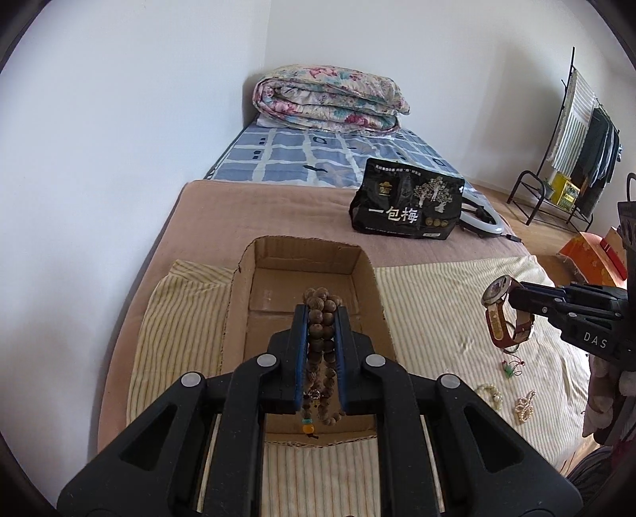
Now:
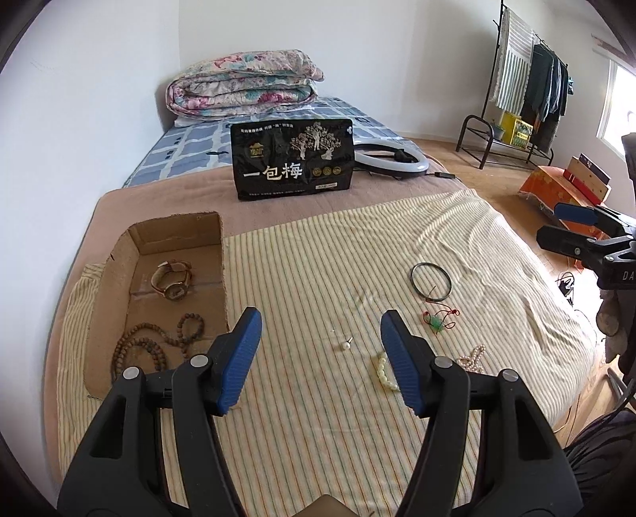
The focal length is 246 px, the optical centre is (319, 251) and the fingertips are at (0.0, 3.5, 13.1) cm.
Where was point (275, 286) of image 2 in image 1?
[402, 326]
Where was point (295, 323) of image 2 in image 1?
[421, 361]
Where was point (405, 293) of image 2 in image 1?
[491, 343]
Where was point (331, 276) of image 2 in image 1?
[443, 323]
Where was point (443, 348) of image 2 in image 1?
[511, 389]
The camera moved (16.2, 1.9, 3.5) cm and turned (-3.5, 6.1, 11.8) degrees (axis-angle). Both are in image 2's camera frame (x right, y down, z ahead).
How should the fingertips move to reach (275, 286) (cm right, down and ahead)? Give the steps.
In image 1: (402, 326)
Lens distortion: too large to triangulate
Estimated depth: about 31.7 cm
Right of the camera: about -5.7 cm
Down from the camera: about 4.7 cm
From the fingertips = (right, down, depth) - fingertips = (-5.7, 4.7, 31.7) - (0.0, 3.5, 13.1) = (-5.7, 1.2, 18.6) cm
Would the fingertips close on that exact spot? no
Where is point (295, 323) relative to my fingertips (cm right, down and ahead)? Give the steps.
In image 1: (421, 361)
Lens distortion: too large to triangulate
Estimated depth: about 28.0 cm
Right of the camera: about -2.7 cm
Down from the camera: about 8.6 cm
From the fingertips = (right, down, depth) - fingertips = (-2.7, 8.6, 28.0) - (0.0, 3.5, 13.1) = (-2.7, 5.1, 14.9) cm
Would the fingertips close on that exact spot? no
